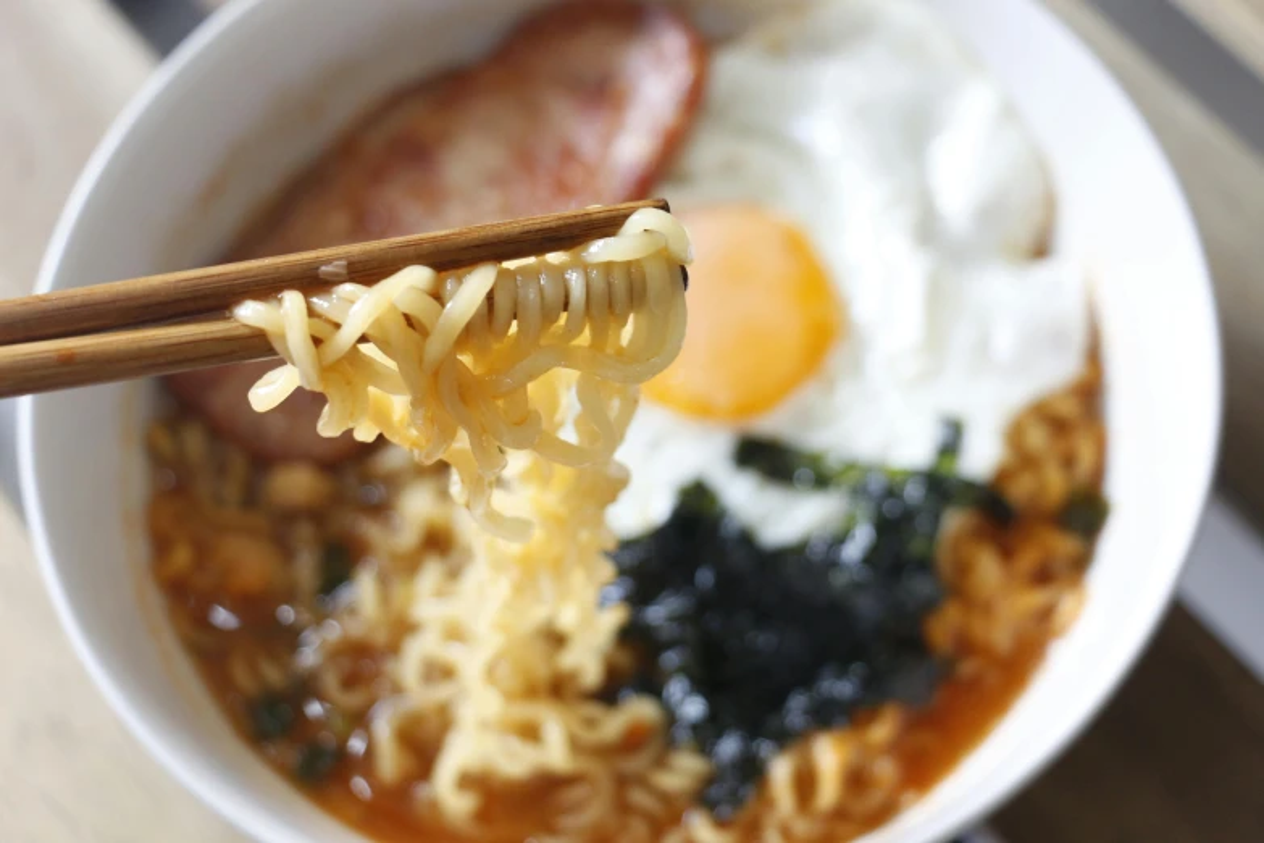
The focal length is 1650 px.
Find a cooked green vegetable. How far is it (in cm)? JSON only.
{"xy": [867, 473], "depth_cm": 26.3}
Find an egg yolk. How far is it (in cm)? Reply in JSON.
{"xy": [748, 315], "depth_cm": 27.0}
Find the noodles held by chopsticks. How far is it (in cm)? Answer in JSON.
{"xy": [486, 354], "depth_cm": 18.5}
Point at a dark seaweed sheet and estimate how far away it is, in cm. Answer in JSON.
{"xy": [788, 611], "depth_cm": 25.9}
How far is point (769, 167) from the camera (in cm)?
27.8
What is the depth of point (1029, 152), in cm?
26.9
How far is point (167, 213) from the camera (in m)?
0.25
